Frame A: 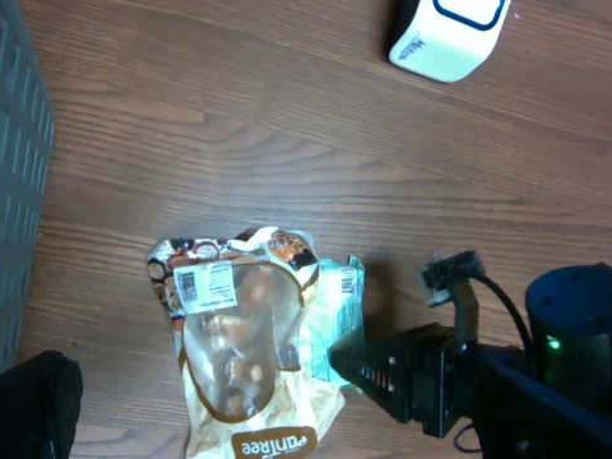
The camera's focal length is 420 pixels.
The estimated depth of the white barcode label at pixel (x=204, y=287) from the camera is 13.2 inches.
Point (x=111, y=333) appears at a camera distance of 13.2 inches.
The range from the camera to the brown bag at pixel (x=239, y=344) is 14.5 inches.
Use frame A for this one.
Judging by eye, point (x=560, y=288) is 10.1 inches from the camera.
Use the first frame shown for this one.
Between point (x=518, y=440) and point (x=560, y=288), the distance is 8.1 inches.
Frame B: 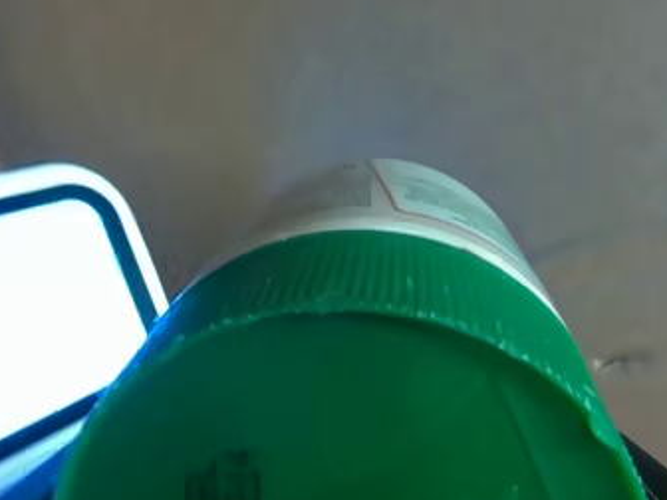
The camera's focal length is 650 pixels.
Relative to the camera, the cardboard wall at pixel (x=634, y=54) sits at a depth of 8.0 inches.
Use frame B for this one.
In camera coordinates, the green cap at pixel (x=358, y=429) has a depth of 2.5 inches.
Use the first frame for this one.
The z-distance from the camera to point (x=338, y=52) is 16.8 inches.
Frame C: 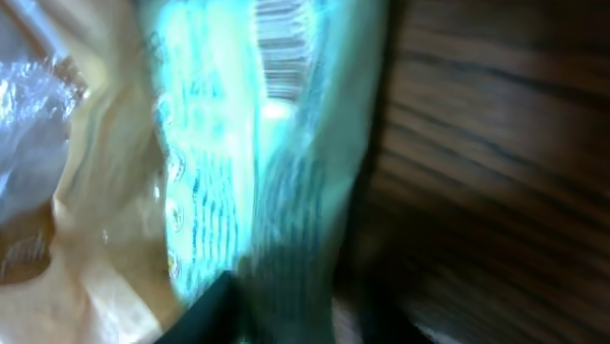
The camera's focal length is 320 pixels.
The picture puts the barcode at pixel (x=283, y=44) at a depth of 2.7 inches.
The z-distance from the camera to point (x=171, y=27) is 3.4 inches.
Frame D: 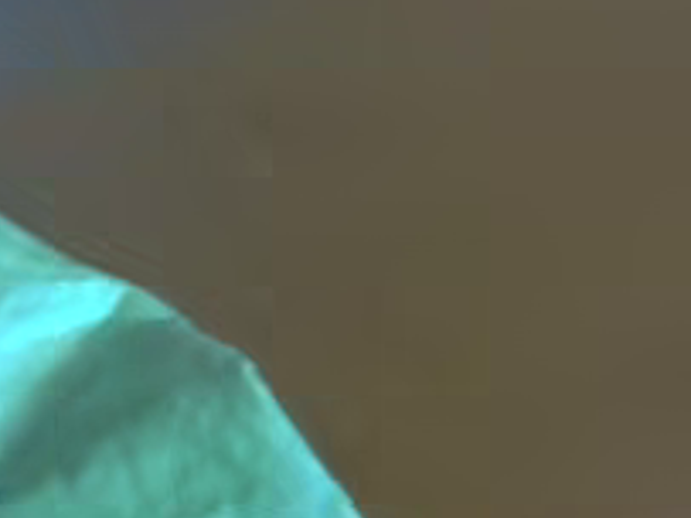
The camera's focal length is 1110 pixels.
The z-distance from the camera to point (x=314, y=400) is 12.8 inches.
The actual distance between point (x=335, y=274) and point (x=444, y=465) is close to 2.7 inches.
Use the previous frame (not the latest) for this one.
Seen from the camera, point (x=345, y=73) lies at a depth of 2.6 inches.
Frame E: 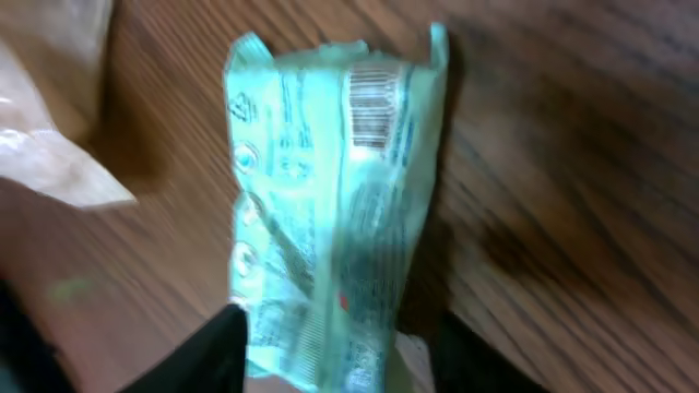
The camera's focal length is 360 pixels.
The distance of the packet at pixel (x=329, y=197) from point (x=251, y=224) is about 1.3 inches.
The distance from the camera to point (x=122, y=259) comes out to 8.3 inches.
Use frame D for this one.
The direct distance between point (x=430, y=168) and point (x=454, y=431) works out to 3.3 inches.
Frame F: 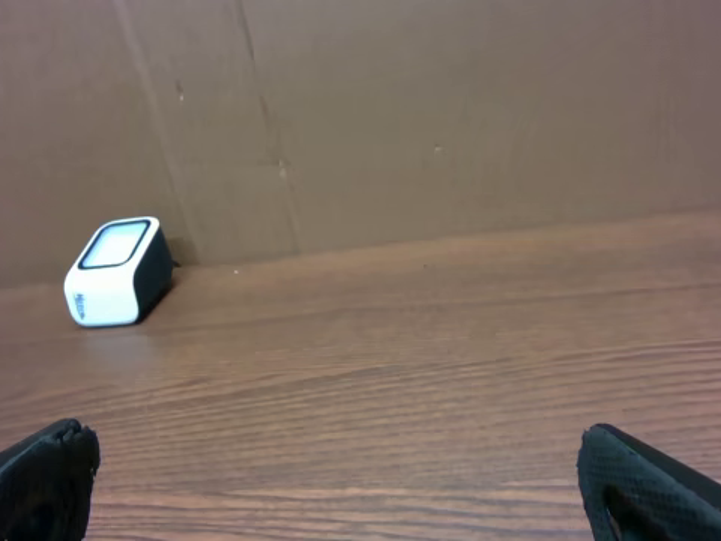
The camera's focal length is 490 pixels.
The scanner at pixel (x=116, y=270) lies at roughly 21.0 inches from the camera.
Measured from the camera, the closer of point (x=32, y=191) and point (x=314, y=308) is point (x=314, y=308).
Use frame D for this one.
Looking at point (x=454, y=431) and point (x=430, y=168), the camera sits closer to point (x=430, y=168).
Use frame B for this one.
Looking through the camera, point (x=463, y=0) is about 8.8 inches away.
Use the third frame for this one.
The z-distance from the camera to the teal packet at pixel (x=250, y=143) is 3.2 inches.
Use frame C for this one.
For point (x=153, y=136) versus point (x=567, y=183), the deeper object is point (x=153, y=136).
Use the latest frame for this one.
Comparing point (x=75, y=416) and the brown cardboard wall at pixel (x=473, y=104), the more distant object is the brown cardboard wall at pixel (x=473, y=104).
